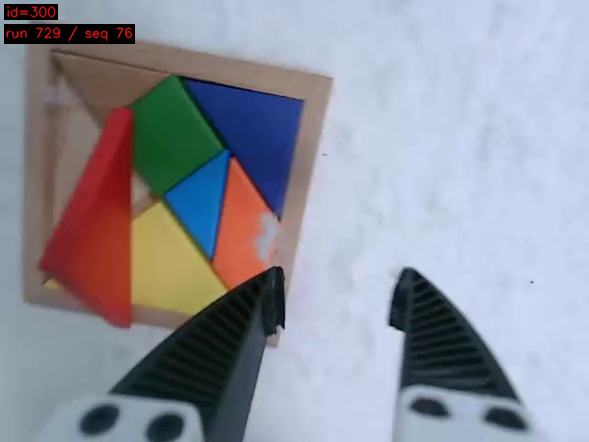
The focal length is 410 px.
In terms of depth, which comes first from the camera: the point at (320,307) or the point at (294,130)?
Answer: The point at (294,130).
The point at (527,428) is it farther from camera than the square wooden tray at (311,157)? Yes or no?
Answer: No.
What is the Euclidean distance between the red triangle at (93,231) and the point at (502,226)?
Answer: 164mm.
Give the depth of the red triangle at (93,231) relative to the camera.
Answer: 147mm.
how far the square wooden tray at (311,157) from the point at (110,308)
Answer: 101mm.
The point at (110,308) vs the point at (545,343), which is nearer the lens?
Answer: The point at (110,308).
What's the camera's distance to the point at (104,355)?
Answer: 204mm.
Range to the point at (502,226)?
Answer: 181mm.
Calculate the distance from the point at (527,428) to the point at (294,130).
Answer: 126mm.
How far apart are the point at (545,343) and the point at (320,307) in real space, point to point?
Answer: 106mm.
